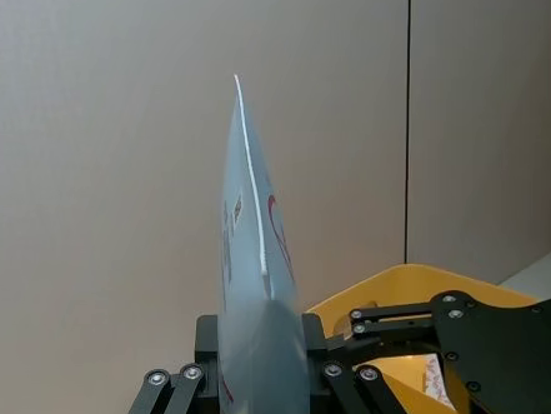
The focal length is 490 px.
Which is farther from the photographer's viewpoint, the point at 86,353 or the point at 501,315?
the point at 86,353

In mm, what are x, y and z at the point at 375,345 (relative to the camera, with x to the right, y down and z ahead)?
(45, 63, 224)

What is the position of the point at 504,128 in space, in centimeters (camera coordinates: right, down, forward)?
(31.6, -10.8, 70.9)

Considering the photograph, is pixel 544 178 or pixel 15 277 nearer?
pixel 15 277

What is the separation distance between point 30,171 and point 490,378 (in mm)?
296

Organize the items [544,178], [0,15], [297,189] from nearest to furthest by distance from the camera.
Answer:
[0,15] < [297,189] < [544,178]

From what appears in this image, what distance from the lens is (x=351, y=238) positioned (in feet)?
1.81

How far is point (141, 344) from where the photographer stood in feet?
1.33

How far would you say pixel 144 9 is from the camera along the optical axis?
1.159 feet

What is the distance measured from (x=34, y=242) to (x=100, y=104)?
0.353 feet

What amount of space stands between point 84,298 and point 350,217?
0.970 feet

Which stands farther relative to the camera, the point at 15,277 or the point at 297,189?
the point at 297,189

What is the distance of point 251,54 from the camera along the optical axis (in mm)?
419

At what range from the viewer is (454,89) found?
614 millimetres

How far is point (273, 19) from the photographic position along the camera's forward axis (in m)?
0.43

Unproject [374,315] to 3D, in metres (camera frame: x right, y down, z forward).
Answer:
(0.047, 0.052, 0.234)

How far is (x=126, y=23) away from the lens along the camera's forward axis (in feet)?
1.14

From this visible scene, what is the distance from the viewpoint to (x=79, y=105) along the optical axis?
33.6cm

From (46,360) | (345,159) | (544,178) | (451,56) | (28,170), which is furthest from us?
(544,178)

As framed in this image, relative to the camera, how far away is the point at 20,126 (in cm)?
31.4

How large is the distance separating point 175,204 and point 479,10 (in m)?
0.45

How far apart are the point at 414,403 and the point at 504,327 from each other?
0.22 metres

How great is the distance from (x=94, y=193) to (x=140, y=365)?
0.515 feet
